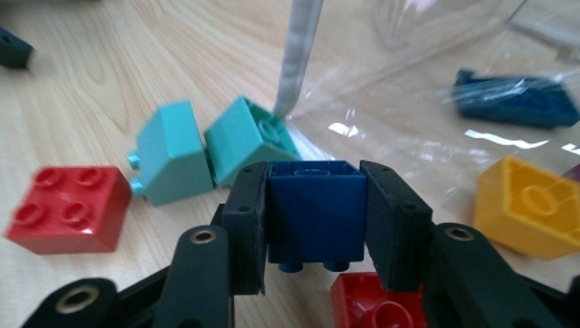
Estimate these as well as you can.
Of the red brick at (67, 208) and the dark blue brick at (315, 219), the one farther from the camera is the red brick.
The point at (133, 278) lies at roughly 11.9 cm from the camera.
